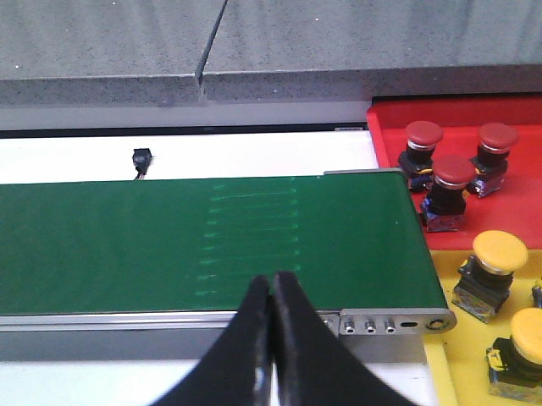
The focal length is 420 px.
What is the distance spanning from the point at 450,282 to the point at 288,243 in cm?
16.2

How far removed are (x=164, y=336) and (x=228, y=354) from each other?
27.3 centimetres

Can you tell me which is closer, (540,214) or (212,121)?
(540,214)

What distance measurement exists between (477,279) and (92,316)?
30.0cm

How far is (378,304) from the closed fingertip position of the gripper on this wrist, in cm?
20.4

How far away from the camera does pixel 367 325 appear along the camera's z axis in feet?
0.98

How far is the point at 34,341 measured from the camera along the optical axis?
33.4 centimetres

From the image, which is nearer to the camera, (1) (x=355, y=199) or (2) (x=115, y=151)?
(1) (x=355, y=199)

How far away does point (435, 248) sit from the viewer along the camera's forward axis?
0.39 metres

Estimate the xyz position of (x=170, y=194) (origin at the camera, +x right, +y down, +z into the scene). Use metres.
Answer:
(-0.093, 0.002, 0.396)

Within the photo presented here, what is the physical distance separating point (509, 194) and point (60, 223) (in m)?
0.46

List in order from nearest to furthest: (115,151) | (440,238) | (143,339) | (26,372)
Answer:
1. (143,339)
2. (26,372)
3. (440,238)
4. (115,151)

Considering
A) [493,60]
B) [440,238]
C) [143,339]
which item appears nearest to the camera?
[143,339]

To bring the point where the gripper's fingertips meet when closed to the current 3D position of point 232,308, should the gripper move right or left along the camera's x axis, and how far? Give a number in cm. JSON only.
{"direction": "left", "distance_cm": 2.9}

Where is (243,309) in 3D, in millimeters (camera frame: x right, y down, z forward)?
(-5, 26, 91)

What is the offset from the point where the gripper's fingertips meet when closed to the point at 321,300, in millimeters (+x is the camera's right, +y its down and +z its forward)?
(36, 47, 188)

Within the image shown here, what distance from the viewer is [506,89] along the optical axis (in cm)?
51.5

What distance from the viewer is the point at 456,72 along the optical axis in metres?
0.50

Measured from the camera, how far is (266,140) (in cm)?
57.2

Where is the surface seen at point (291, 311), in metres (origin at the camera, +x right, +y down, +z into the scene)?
(0.005, 0.025, 0.090)

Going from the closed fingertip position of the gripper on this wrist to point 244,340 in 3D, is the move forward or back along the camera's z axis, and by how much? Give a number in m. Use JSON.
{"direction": "back", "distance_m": 0.037}

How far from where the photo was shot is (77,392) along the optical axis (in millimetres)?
338

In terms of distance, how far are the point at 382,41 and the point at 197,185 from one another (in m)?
0.33

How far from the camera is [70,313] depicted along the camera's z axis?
0.31 metres

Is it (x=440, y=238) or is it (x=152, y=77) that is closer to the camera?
(x=440, y=238)

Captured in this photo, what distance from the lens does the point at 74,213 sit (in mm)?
386

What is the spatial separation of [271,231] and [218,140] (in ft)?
0.84
